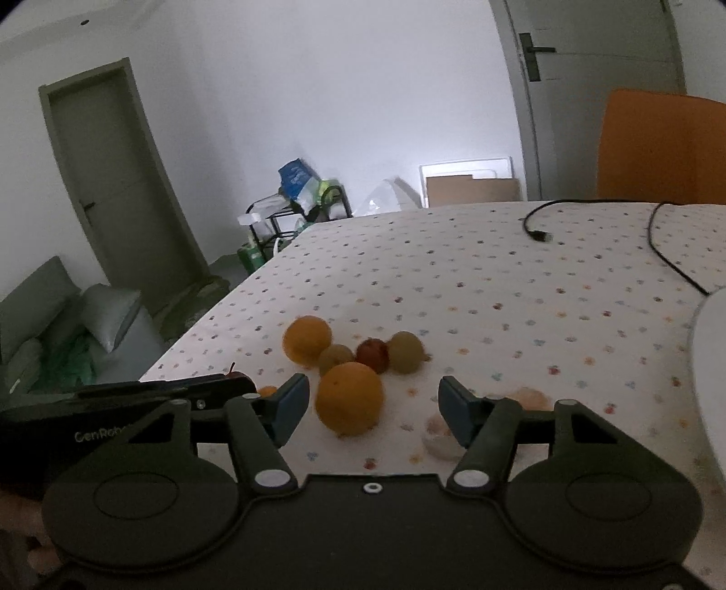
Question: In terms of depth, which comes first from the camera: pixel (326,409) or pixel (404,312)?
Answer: pixel (326,409)

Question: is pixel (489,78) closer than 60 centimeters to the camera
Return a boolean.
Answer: false

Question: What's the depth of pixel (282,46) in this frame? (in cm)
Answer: roughly 142 centimeters

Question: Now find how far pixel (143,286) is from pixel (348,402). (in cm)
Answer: roughly 258 centimeters

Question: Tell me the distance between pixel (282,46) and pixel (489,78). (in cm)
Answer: roughly 111 centimeters

